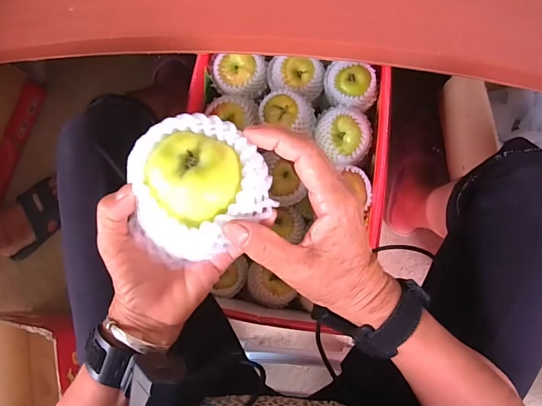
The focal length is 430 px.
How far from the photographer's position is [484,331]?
0.303 meters

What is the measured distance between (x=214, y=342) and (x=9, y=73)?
2.206 feet

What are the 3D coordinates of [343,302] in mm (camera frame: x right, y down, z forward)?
(48, 65, 272)

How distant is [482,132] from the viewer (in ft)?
1.730

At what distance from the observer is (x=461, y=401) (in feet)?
0.849

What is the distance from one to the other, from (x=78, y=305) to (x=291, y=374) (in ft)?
1.477

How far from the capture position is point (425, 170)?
68.5 centimetres

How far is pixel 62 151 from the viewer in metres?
0.399

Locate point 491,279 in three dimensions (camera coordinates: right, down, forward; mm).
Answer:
(178, 60, 306)

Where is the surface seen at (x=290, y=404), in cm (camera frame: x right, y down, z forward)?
(2.0, 17.7, 34.5)

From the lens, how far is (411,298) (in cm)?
27.6

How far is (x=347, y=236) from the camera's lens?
0.261 metres

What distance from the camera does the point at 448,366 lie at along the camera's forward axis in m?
0.262

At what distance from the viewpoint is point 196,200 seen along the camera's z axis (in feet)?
0.817

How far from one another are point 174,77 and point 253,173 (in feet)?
1.831
